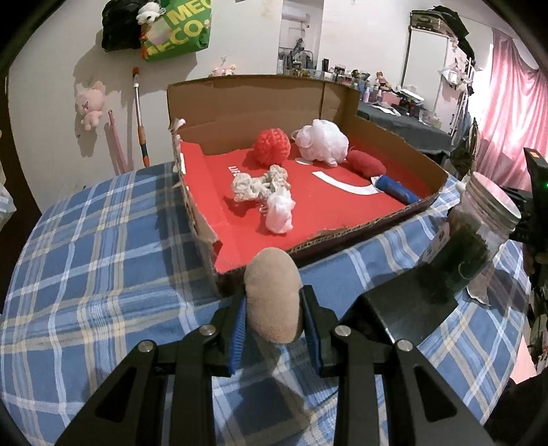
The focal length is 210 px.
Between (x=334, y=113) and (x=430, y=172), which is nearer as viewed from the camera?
(x=430, y=172)

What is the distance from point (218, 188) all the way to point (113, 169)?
1.168 meters

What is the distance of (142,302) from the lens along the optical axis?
140 mm

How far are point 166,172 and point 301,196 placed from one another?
0.711ft

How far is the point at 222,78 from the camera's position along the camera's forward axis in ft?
0.858

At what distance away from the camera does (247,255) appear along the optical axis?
0.183 metres

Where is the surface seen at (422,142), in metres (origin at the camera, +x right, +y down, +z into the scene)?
(0.921, -0.520, 1.007)

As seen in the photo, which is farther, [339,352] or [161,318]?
[161,318]

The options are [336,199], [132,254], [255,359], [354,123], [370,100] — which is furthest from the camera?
[370,100]

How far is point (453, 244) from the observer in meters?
0.119

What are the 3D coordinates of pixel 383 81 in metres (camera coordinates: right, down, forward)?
(0.878, -1.168, 1.256)

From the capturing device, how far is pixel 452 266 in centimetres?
12.1

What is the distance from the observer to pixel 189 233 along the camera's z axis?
0.205m

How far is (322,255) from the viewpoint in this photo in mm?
178

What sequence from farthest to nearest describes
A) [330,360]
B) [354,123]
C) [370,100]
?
1. [370,100]
2. [354,123]
3. [330,360]

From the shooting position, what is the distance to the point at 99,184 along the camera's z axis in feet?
0.918

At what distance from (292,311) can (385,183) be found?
0.277 m

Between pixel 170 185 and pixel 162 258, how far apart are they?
135 millimetres

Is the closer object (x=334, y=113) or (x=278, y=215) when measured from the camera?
(x=278, y=215)

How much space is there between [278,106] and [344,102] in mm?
158

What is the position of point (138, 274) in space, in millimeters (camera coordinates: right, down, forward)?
(-125, 45, 161)

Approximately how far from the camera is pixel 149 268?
0.167 metres
